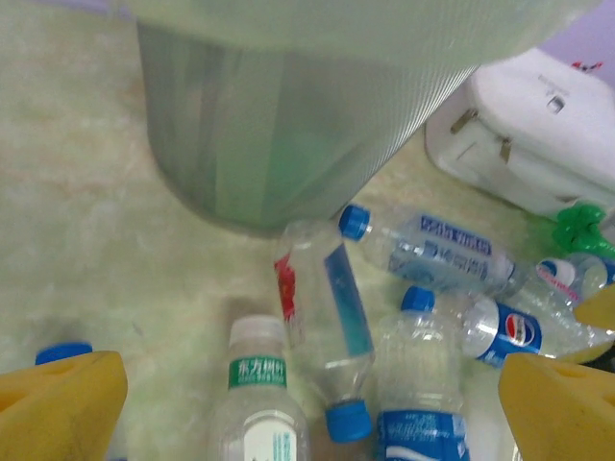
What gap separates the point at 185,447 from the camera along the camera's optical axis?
251mm

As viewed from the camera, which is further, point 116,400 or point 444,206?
point 444,206

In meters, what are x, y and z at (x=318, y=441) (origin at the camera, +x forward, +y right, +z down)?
(0.280, 0.008, 0.157)

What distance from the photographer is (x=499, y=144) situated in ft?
1.347

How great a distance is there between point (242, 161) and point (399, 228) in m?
0.160

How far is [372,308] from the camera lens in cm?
34.9

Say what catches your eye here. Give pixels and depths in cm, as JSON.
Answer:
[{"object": "bin", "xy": [289, 124], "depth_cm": 21.2}]

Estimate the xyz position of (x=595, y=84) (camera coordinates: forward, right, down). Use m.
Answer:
(0.533, 0.410, -0.208)

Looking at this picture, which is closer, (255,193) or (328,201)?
(255,193)

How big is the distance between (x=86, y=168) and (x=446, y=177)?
39.4 centimetres

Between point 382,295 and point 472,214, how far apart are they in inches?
7.07

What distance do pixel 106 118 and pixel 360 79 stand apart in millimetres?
273

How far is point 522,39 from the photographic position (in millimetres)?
171

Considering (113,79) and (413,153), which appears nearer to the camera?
(113,79)

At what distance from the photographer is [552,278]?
1.215ft

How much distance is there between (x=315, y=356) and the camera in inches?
10.43

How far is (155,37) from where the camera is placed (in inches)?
8.09

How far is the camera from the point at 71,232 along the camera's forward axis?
29.1 centimetres
